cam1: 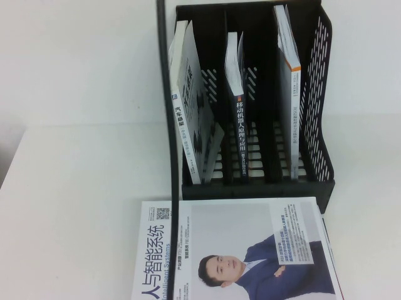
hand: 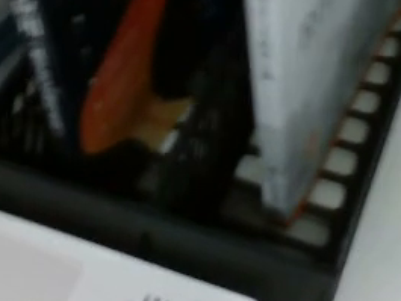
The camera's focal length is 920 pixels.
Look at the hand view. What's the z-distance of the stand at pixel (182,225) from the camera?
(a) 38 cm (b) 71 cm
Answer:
a
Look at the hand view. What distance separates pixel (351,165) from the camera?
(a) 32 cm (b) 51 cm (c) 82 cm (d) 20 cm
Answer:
b
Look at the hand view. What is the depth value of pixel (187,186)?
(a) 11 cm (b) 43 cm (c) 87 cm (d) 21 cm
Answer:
b
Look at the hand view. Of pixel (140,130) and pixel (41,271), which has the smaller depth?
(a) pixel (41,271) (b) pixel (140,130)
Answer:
a
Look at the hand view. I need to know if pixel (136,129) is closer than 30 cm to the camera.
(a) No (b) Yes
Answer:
a
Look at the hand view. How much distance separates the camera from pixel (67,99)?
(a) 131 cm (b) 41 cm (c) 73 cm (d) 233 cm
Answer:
b
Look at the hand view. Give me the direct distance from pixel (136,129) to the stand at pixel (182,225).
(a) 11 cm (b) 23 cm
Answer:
a
